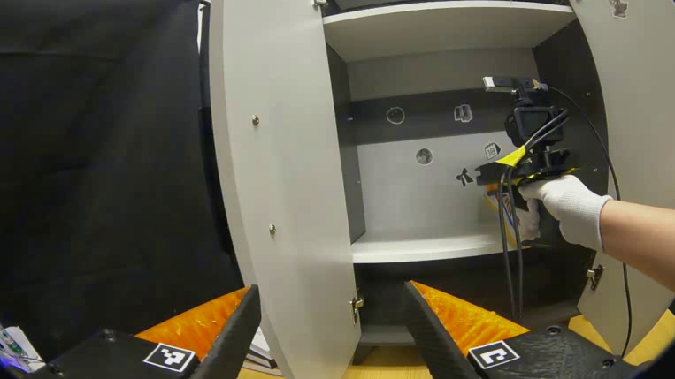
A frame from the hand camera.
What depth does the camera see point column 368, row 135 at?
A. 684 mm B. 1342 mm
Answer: A
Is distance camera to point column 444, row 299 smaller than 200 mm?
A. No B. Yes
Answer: B
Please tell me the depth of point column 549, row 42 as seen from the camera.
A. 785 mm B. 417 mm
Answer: B
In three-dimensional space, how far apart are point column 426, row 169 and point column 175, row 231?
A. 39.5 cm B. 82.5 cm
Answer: B
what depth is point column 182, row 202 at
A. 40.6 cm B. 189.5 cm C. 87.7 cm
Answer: C
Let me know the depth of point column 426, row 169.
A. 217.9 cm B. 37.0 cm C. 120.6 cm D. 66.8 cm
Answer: D
